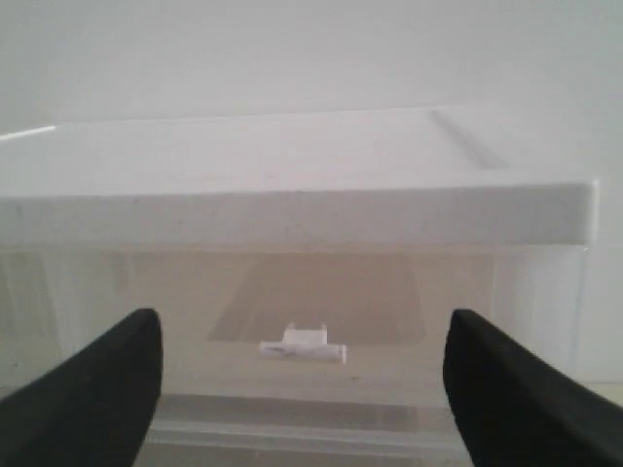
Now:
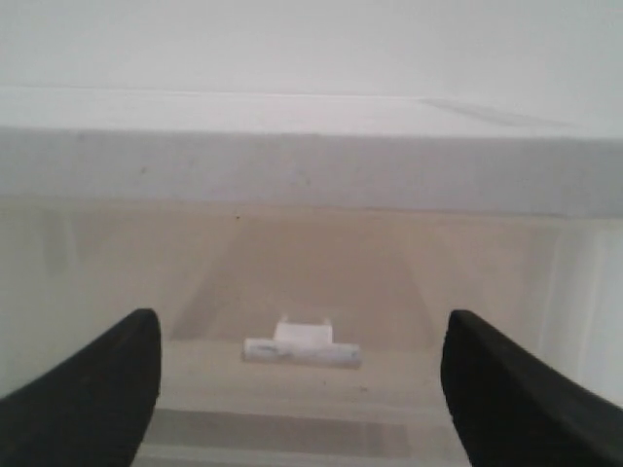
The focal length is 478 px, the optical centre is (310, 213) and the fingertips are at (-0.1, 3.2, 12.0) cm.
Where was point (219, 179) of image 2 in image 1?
[234, 225]
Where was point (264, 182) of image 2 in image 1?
[267, 227]
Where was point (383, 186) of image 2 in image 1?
[357, 226]
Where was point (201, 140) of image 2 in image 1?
[220, 197]
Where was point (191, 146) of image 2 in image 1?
[213, 202]
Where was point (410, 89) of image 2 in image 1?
[419, 102]
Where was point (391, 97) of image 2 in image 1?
[402, 111]
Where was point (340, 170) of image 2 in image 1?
[323, 216]
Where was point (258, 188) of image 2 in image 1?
[263, 231]
